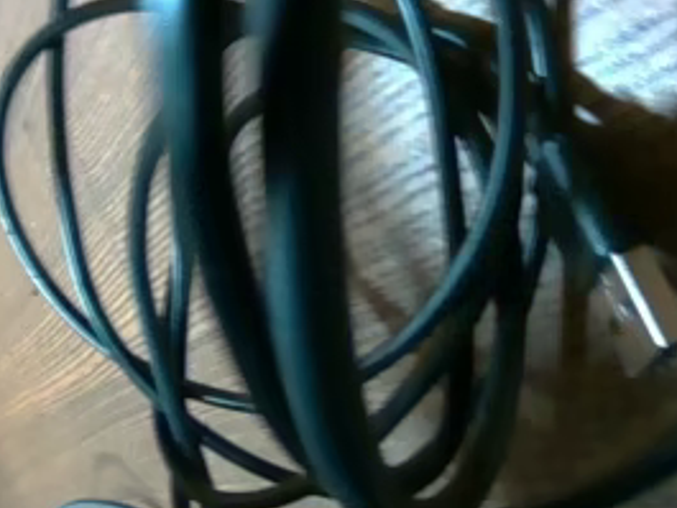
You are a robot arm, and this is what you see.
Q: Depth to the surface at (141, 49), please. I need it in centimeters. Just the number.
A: 21.5
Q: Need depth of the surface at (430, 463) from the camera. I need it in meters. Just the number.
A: 0.147
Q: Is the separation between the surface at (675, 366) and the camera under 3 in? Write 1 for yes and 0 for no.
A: 0
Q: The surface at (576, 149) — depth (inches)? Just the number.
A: 4.6
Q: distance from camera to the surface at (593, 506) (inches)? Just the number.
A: 5.3
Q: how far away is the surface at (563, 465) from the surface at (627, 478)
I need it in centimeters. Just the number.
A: 1.2
